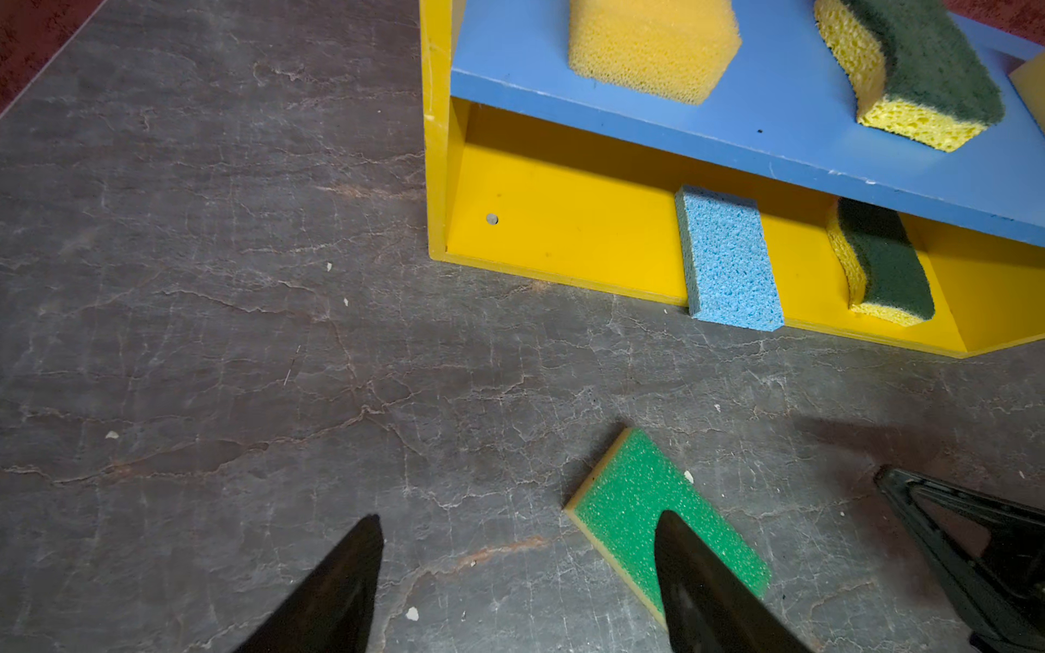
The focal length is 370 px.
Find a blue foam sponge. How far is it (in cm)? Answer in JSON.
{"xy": [731, 284], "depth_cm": 29.7}
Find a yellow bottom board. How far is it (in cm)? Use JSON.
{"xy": [578, 191], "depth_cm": 31.8}
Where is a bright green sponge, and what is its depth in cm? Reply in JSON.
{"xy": [637, 486], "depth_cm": 22.9}
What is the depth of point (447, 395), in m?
0.246
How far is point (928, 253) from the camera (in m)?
0.382
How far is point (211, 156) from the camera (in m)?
0.275
